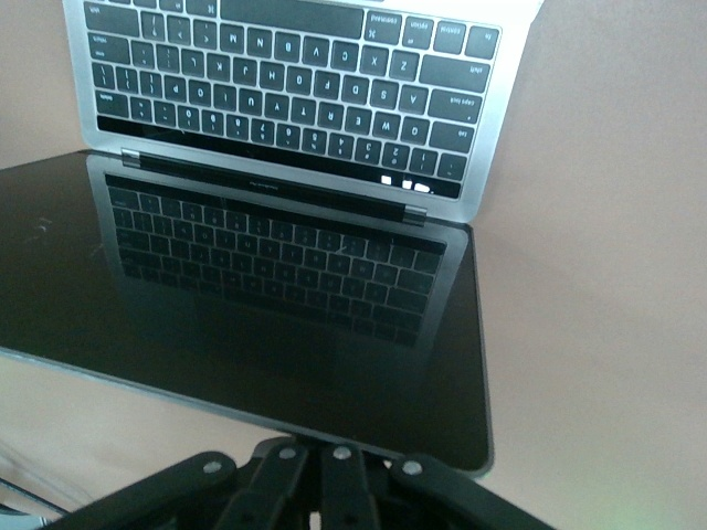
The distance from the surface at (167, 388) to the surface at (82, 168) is 9.3 in.
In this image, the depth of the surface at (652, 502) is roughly 14.6 in.
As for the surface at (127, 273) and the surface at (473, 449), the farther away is the surface at (127, 273).
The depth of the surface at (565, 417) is 13.8 in.
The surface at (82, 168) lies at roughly 11.7 in from the camera.
